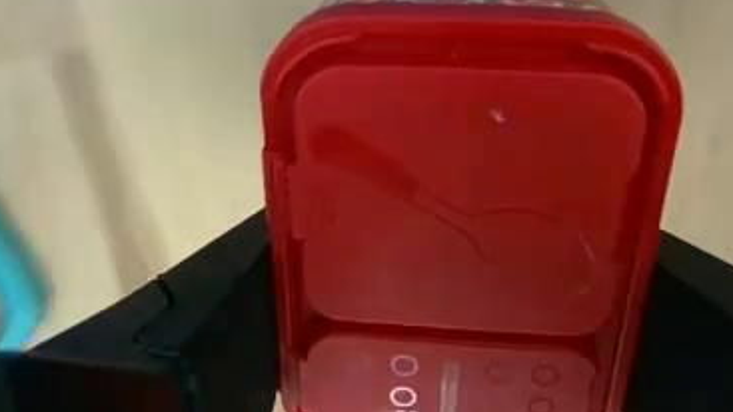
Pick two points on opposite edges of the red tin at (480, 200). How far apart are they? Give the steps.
True size ≈ 4.6 cm
Edges: (266, 196), (661, 204)
Apparent size = sqrt((661 - 266)^2 + (204 - 196)^2) = 395 px
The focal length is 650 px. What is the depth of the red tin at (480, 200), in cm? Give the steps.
Distance from the camera = focal length * true size / apparent size = 650 * 4.6 / 395 = 7.6 cm
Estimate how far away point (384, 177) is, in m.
0.074
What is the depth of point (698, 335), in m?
0.071
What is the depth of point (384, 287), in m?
0.079
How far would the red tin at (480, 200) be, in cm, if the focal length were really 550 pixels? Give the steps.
Distance from the camera = focal length * true size / apparent size = 550 * 4.6 / 395 = 6.4 cm
